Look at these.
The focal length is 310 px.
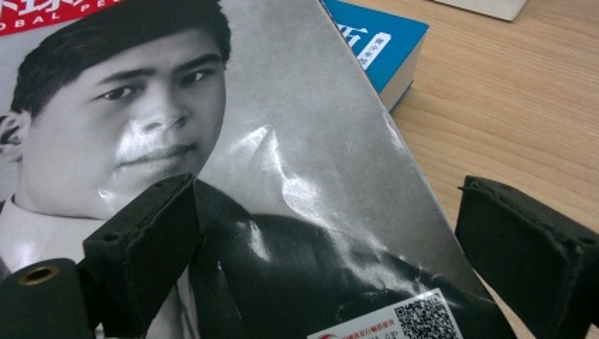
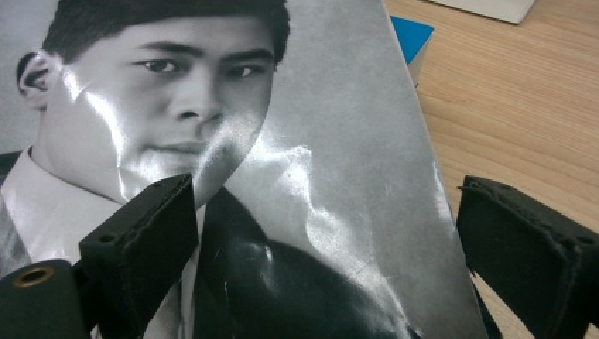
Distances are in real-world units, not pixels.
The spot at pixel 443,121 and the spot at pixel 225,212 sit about 13 centimetres from each other.
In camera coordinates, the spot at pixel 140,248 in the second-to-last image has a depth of 6 centimetres.
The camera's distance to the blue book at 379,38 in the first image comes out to 15 centimetres.
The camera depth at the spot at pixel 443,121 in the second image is 17 centimetres.
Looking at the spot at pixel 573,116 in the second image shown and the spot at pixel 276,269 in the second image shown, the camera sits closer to the spot at pixel 276,269 in the second image shown.
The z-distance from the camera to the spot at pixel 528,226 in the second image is 7 centimetres.
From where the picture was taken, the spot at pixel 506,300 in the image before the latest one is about 7 centimetres away.
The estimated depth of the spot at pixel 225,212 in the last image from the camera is 9 centimetres.
